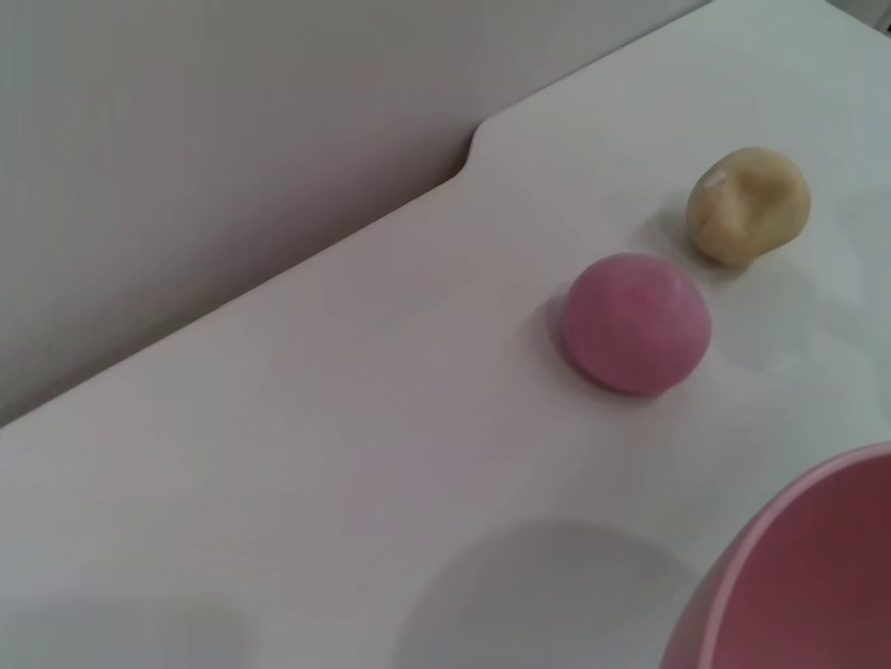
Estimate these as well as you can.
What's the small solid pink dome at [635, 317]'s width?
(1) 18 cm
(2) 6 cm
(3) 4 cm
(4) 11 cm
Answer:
(2) 6 cm
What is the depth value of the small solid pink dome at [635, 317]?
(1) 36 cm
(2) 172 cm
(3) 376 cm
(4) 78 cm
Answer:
(1) 36 cm
